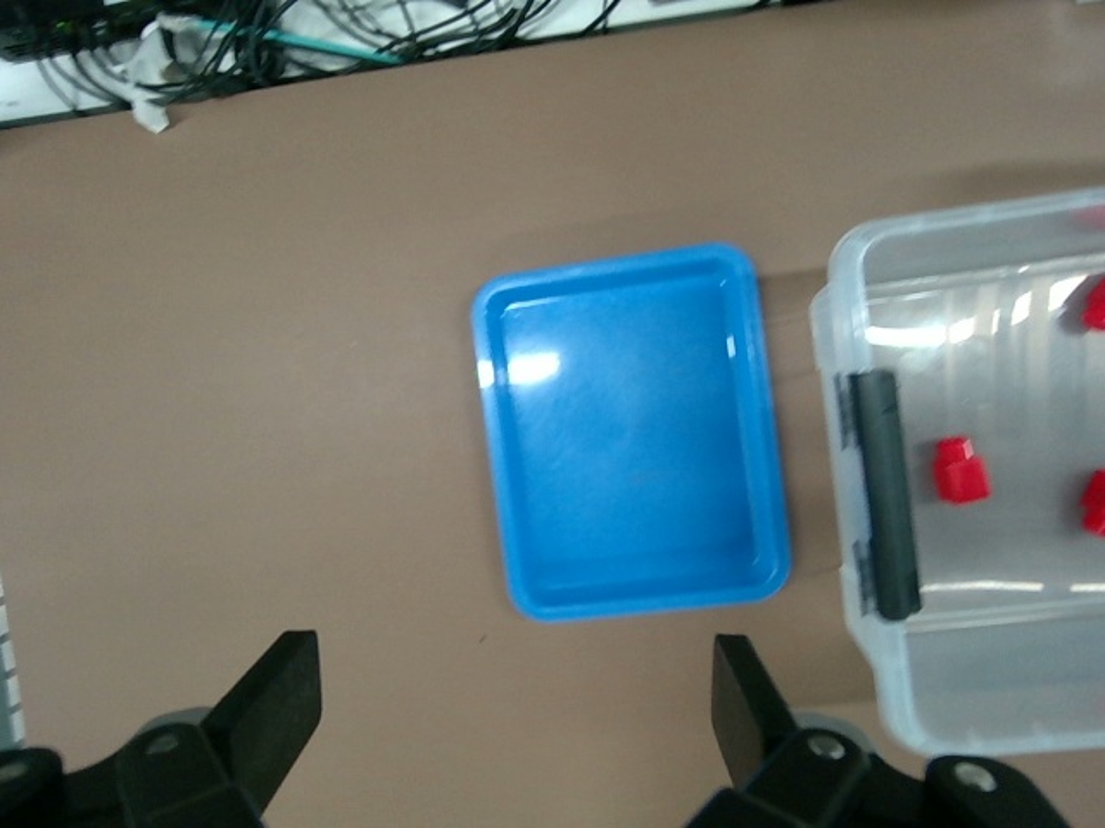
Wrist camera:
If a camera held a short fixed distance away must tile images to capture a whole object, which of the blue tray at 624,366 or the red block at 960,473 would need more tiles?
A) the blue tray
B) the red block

A) the blue tray

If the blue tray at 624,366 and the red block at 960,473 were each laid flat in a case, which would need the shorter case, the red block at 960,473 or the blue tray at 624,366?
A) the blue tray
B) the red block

B) the red block

